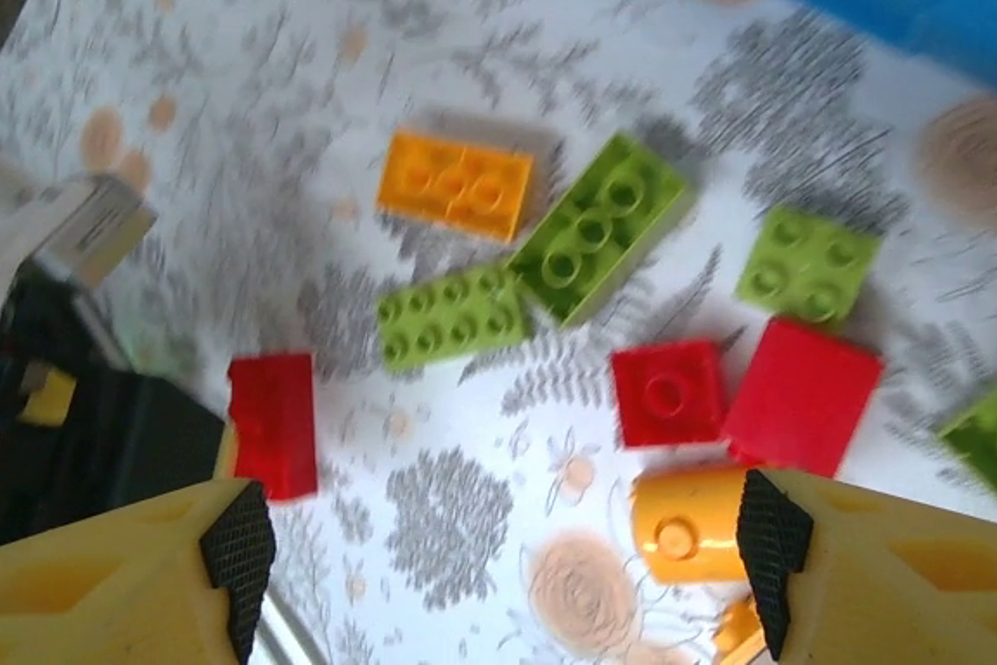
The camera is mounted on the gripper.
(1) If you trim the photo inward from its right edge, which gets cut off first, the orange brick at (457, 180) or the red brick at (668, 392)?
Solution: the red brick
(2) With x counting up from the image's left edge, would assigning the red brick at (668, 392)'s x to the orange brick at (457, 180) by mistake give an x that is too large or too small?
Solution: too large
